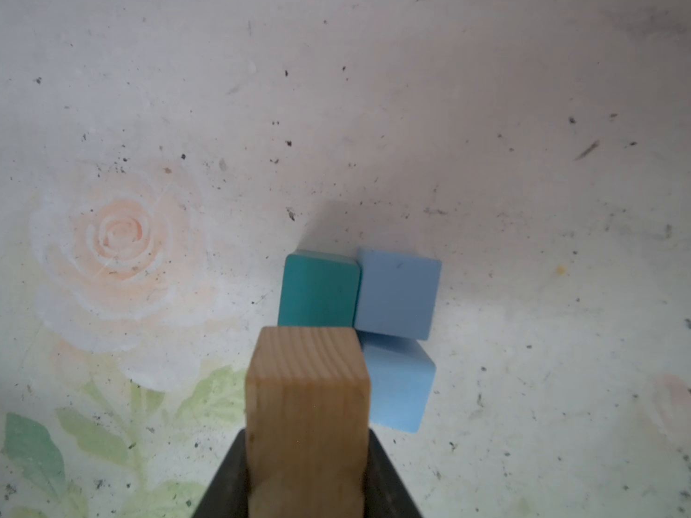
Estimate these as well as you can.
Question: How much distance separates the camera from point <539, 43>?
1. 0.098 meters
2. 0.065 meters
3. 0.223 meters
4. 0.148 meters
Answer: 4.

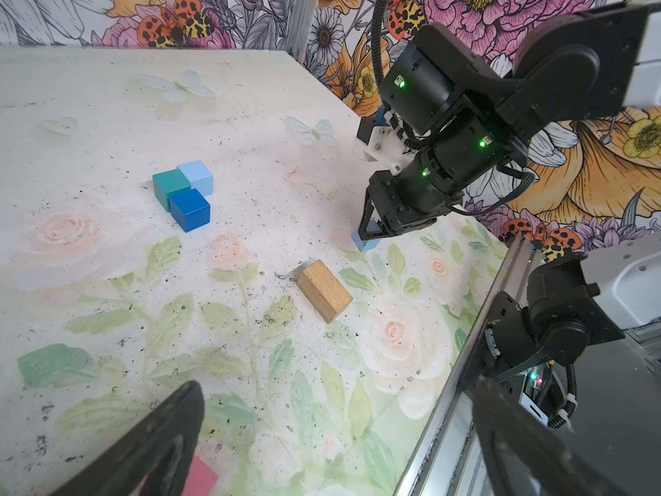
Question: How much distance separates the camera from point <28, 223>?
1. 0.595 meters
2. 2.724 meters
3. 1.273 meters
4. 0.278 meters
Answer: 4.

